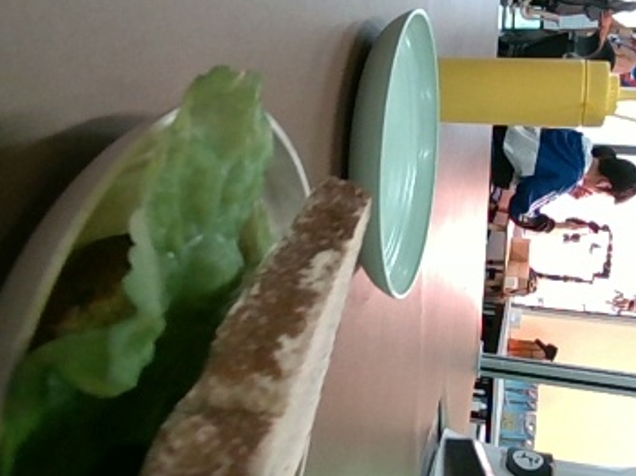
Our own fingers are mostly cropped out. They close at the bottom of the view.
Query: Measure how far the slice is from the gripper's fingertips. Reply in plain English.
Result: Distance is 64 mm.
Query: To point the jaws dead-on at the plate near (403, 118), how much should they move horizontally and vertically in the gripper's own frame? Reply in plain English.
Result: The offset is 60 mm to the right and 95 mm up.
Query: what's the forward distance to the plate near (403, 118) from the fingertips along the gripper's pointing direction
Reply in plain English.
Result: 399 mm in the pointing direction.
